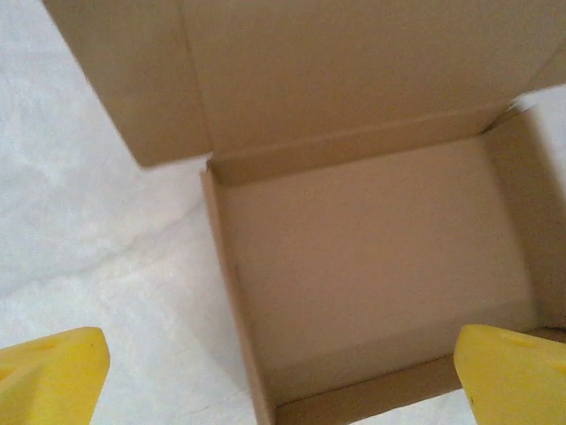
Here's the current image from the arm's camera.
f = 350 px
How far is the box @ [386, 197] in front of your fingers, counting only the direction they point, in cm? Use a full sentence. Counting only the direction the gripper points, the box is ahead of the jaw tips by 14.8 cm.
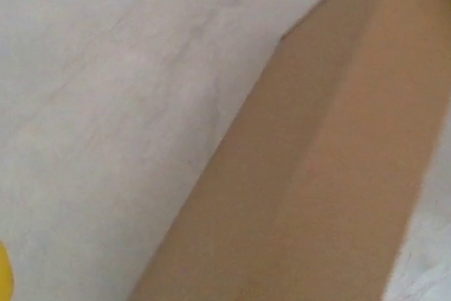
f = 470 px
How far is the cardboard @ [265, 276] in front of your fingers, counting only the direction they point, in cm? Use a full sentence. Counting only the direction the gripper points, the cardboard is ahead of the jaw tips by 2.5 cm.
